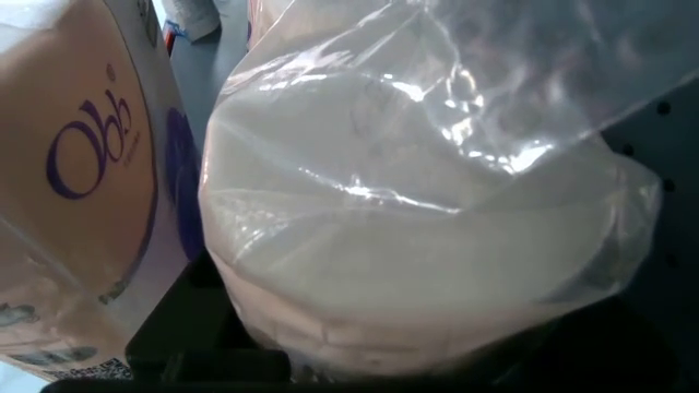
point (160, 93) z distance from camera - 15.7 centimetres
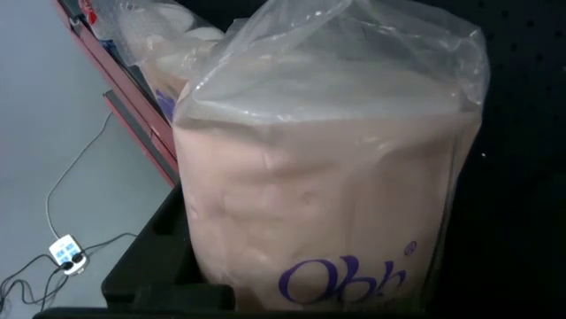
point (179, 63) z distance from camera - 26.1 centimetres
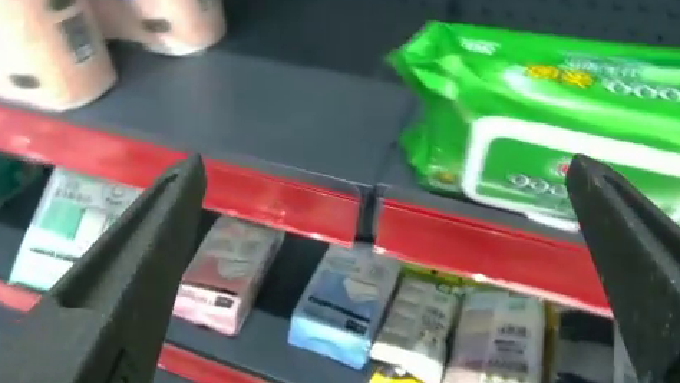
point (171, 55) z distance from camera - 46.4 centimetres
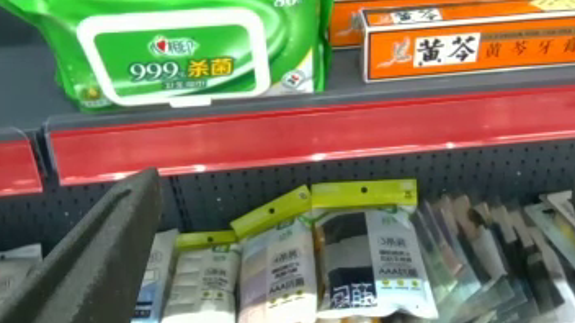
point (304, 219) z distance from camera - 75.5 centimetres
